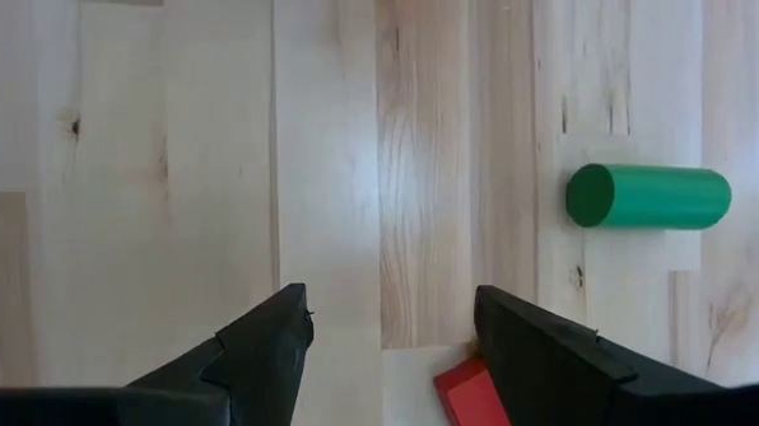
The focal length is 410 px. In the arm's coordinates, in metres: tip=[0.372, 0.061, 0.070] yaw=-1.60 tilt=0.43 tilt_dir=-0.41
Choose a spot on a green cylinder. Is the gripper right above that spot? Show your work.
Green cylinder: at (622, 196)
Spot straight below the gripper: (354, 278)
Error right in the picture ≈ 0.112 m
Error up in the picture ≈ 0.036 m
Picture right, in the arm's axes = (cos(yaw), sin(yaw)) = (cos(-1.60), sin(-1.60)) = (-0.029, -1.000)
Picture up, in the arm's axes = (-sin(yaw), cos(yaw)) = (1.000, -0.029)
Move = error right · picture right + error up · picture up = 0.112 · (-0.029, -1.000) + 0.036 · (1.000, -0.029) = (0.033, -0.113) m
Goal = tip + move = (0.372, 0.061) + (0.033, -0.113) = (0.405, -0.052) m
Length of the move = √(0.033² + (-0.113)²) = 0.118 m
Lined up (within 0.02 m)? 0.118 ≥ 0.02, so no
